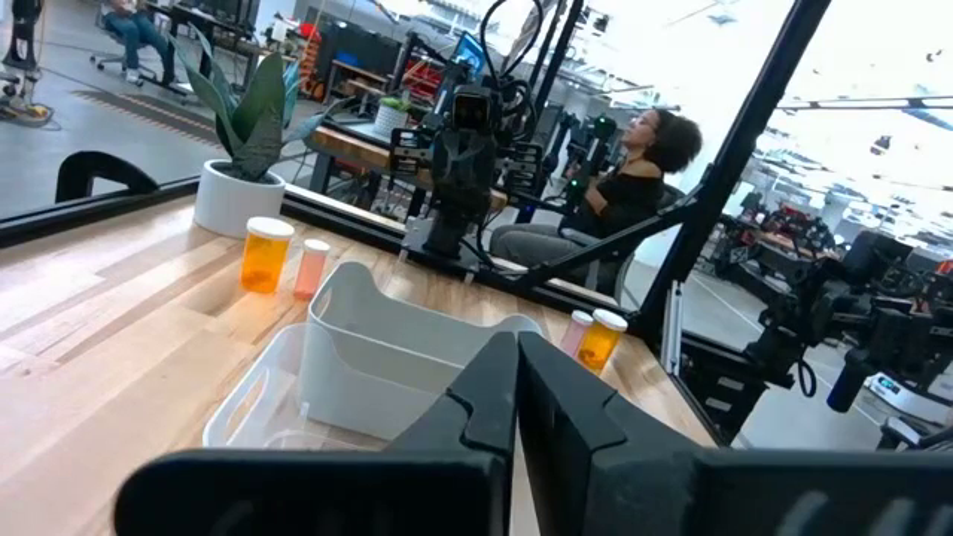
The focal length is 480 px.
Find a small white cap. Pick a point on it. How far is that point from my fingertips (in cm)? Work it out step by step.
Where the fingertips would meet: at (524, 356), depth ≈ 11.0 cm
Small white cap: at (265, 228), depth ≈ 48.6 cm
Forward = object depth - fingertip depth = 48.6 - 11.0 = 37.6 cm
Right of the fingertips ≈ -22.6 cm
Down from the fingertips ≈ -6.3 cm
Distance = sqrt(forward^2 + right^2 + down^2) = sqrt(37.6^2 + (-22.6)^2 + (-6.3)^2) = 44.3 cm
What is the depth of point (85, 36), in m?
4.85
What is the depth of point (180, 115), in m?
4.42
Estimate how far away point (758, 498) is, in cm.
3.5
